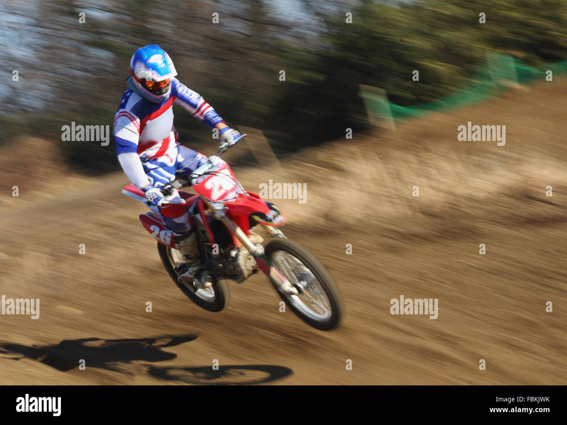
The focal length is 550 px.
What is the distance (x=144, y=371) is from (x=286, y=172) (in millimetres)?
5035

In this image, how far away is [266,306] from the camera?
20.6ft

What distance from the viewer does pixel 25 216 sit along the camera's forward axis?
11.3 meters

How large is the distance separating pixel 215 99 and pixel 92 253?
6022 mm

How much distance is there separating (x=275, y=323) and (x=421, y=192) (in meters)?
3.34

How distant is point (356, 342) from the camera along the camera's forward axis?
5438 mm

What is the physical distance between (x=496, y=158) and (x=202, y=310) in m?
4.81

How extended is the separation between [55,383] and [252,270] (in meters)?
2.25

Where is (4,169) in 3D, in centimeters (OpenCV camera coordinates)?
(-734, -114, 1443)

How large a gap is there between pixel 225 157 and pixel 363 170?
3.87 metres

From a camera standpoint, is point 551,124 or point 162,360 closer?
point 162,360

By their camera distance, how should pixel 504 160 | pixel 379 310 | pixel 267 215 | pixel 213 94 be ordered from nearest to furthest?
pixel 267 215
pixel 379 310
pixel 504 160
pixel 213 94

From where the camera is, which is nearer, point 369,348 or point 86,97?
point 369,348

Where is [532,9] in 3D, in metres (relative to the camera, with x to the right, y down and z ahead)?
(5.28, -4.31, 11.65)

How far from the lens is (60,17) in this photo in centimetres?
1419

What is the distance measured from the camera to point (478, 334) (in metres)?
5.26

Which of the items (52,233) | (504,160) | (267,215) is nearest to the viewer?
(267,215)

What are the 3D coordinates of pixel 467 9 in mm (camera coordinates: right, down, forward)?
(3796, -4185, 11333)

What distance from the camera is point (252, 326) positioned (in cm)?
595

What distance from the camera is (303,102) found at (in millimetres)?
11766

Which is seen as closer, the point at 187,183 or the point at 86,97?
the point at 187,183

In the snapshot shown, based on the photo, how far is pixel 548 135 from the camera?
27.3ft

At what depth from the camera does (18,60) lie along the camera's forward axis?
587 inches
